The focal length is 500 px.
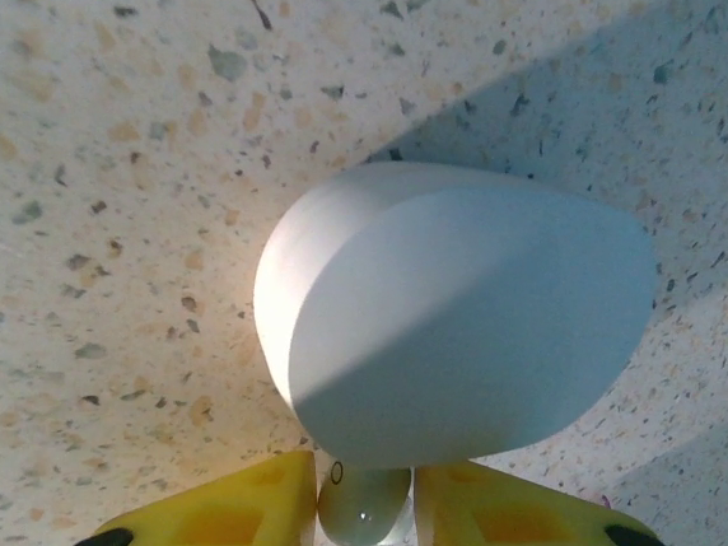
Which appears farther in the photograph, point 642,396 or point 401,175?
point 642,396

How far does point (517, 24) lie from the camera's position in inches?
3.00

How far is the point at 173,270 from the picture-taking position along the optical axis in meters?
0.069

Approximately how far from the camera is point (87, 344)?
6.8 centimetres

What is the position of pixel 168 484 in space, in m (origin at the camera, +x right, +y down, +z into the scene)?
(-0.033, 0.036, 0.082)

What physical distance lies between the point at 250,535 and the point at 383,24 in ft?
0.241

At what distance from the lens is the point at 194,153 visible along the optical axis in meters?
0.065

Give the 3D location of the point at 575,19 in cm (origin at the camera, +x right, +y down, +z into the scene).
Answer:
(3.4, -4.0, 8.0)

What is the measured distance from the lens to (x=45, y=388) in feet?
0.223

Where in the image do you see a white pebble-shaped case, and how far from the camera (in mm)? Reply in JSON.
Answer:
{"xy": [460, 312], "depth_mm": 59}

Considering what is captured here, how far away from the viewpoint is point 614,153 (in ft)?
0.310

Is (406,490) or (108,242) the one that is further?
(406,490)

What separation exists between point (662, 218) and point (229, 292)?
92 mm

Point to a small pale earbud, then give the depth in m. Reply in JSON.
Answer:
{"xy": [363, 505], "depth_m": 0.084}

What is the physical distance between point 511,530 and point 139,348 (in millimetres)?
60

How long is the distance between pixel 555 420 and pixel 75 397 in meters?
0.071

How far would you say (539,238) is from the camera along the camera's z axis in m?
0.060

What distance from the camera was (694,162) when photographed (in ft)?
0.344

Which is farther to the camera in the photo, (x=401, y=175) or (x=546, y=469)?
(x=546, y=469)
